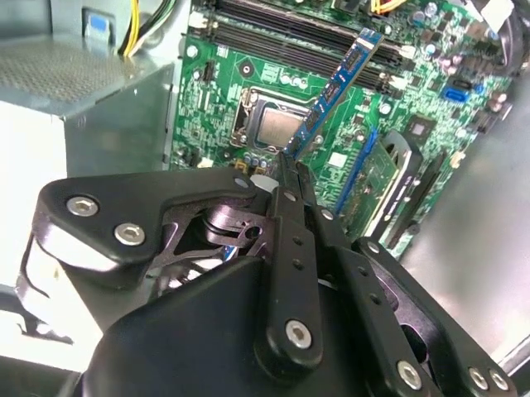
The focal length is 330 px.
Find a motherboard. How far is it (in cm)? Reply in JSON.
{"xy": [260, 59], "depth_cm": 25.1}
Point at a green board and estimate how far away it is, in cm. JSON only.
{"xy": [209, 141], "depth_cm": 28.8}
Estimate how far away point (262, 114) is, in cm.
26.7
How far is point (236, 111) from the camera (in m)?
0.27
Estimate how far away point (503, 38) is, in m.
0.18
